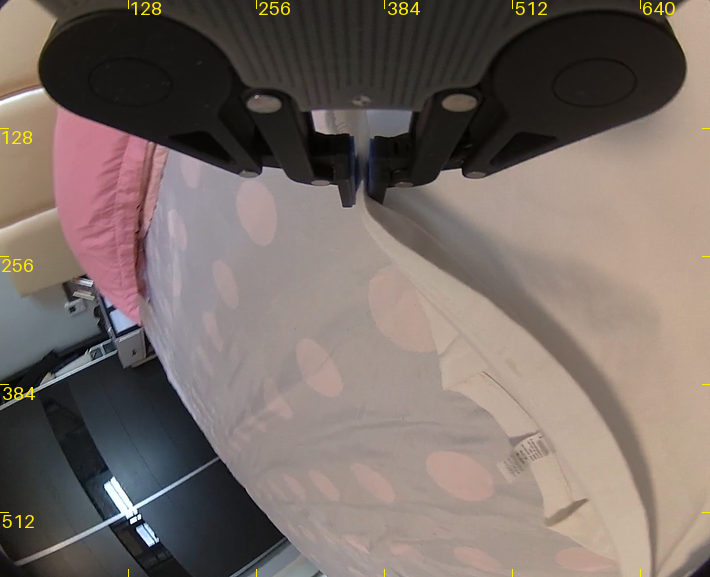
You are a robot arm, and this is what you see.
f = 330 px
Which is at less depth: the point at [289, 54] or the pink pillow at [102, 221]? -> point at [289, 54]
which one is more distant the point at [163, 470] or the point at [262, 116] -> point at [163, 470]
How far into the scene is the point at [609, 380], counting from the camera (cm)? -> 13.6
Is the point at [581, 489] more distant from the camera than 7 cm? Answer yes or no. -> yes
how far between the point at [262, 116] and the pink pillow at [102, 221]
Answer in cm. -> 69.0
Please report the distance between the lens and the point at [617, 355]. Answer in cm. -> 13.7
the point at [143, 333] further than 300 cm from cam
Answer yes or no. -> no
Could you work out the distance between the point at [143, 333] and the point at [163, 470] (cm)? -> 89.5
